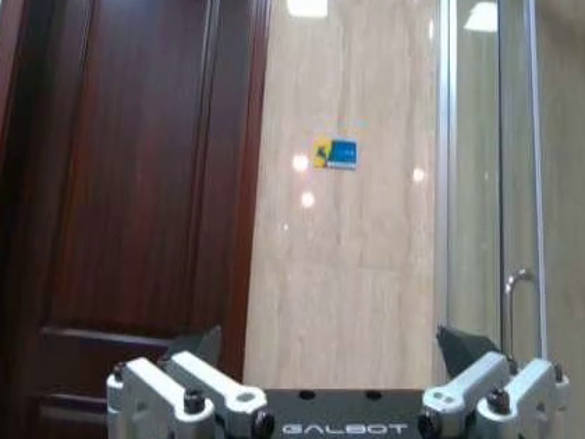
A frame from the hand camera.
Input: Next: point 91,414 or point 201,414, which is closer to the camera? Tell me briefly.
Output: Going with point 201,414.
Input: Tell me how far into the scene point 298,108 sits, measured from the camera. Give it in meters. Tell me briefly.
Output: 1.30 metres.
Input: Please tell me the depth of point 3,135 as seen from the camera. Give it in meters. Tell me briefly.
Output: 1.31 metres.
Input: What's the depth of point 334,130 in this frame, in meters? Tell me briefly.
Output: Close to 1.28 metres.
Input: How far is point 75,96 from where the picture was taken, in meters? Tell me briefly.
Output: Estimated at 1.44 metres.
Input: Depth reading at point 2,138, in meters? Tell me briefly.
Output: 1.31 metres from the camera.
